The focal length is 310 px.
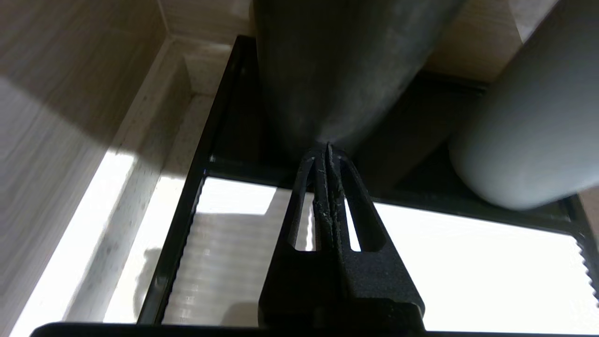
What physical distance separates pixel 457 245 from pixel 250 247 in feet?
0.342

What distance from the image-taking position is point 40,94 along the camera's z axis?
118 mm

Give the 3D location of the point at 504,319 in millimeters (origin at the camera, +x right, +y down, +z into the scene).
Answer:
(94, 68, 139)

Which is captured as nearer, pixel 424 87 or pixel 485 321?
pixel 485 321

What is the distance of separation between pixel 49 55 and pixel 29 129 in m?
0.031

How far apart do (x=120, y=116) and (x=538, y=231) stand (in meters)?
0.245

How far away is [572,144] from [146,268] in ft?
0.743

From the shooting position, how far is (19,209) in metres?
0.118

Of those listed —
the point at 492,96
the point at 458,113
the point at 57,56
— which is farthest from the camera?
the point at 458,113

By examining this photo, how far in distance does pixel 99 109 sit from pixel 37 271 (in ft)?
0.267

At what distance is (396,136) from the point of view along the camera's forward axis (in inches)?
7.15

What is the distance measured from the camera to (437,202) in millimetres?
165

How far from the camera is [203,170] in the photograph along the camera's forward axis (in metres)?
0.158

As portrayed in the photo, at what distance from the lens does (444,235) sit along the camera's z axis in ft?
0.510

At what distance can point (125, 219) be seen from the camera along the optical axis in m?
0.175

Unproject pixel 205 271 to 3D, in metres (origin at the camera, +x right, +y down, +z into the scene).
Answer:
(-0.043, 0.044, 0.135)

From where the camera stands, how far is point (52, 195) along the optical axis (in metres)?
0.134

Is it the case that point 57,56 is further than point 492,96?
No

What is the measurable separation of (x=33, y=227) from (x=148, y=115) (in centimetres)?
8.8

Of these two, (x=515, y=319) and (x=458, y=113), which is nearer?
(x=515, y=319)

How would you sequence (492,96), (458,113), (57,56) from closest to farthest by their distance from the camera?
(57,56) → (492,96) → (458,113)

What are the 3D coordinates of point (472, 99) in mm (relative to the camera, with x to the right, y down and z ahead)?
(115, -49, 203)

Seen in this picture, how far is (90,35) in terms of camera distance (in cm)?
14.1
